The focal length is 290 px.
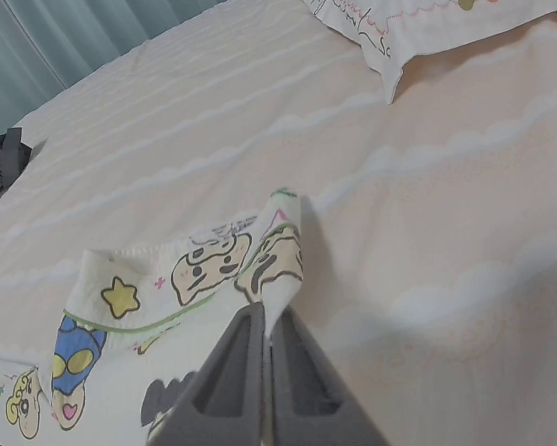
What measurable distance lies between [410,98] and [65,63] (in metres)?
1.617

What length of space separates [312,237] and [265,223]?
28mm

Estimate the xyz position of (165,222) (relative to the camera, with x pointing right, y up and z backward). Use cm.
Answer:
(-8.0, -0.2, -19.5)

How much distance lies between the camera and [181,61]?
0.445 meters

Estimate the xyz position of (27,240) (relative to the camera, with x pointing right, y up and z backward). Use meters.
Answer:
(-0.286, -0.035, -0.263)

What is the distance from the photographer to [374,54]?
0.190 m

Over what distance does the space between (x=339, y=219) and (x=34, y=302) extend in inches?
9.87

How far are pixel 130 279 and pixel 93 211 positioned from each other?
5.48 inches

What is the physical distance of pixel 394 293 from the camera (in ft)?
0.386

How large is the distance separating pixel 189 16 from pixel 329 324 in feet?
4.476

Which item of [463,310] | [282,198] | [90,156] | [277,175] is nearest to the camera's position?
[463,310]

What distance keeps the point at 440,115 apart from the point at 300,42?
214 mm

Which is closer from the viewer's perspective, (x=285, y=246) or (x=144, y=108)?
(x=285, y=246)

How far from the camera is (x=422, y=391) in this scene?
0.094 m

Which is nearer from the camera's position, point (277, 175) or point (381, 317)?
point (381, 317)

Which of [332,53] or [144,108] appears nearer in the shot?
[332,53]

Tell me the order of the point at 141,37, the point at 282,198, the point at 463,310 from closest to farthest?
the point at 463,310 → the point at 282,198 → the point at 141,37

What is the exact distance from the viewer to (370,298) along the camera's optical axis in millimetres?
120

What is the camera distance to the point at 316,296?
129mm

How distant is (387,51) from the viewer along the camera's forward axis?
17.1 cm

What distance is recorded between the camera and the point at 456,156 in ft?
0.461

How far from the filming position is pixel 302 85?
0.234m

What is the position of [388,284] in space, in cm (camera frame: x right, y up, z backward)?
(4.7, -2.7, -12.0)
